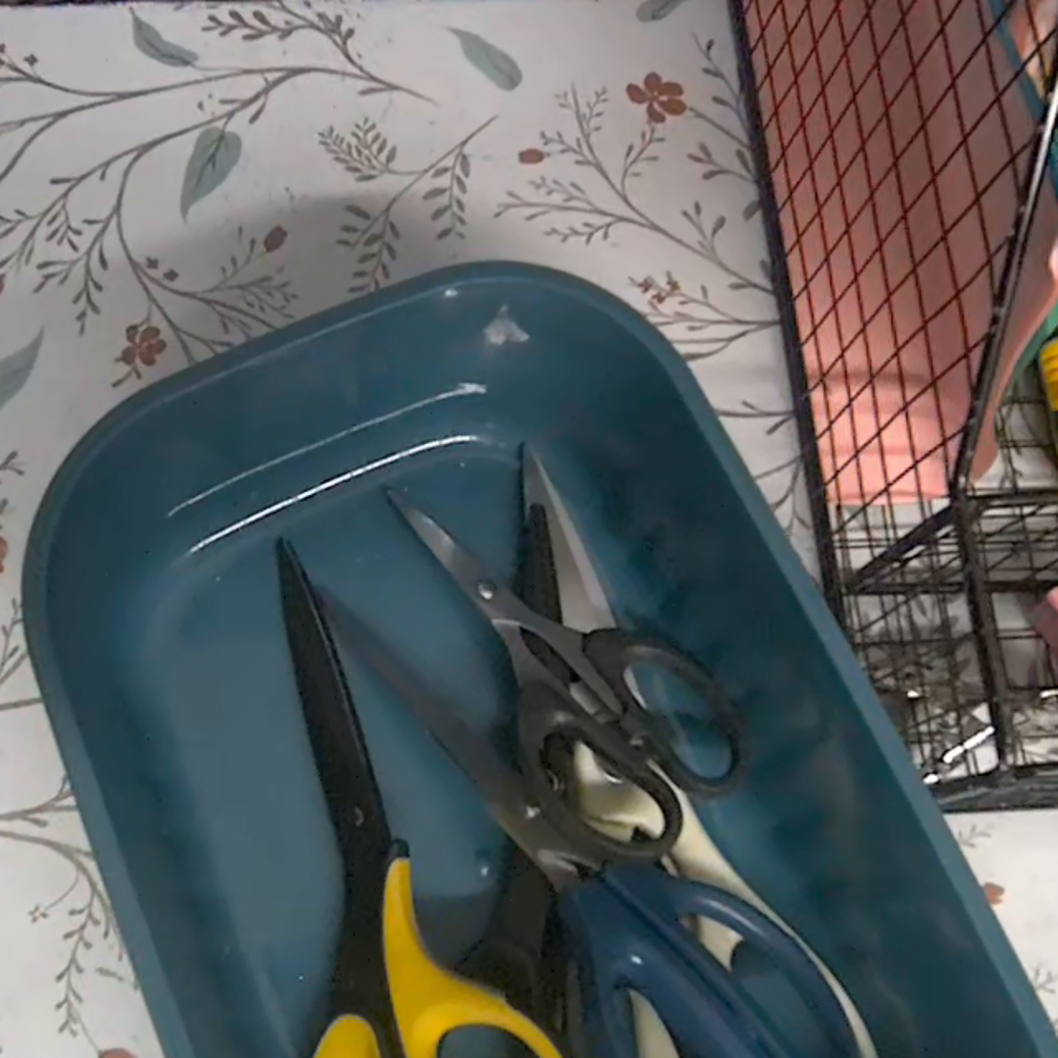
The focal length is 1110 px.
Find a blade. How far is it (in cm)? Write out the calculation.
Pixel: (319, 677)
Edge pixels: (284, 538), (375, 885)
Size in the image = sqrt((375 - 284)**2 + (885 - 538)**2) = 359 px
Actual size ~ 9.2 cm
Depth = focal length * actual size / size in the image = 1110 * 9.2 / 359 = 28.4 cm
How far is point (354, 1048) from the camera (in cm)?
26.8
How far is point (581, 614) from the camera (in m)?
0.31
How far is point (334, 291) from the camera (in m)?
0.34
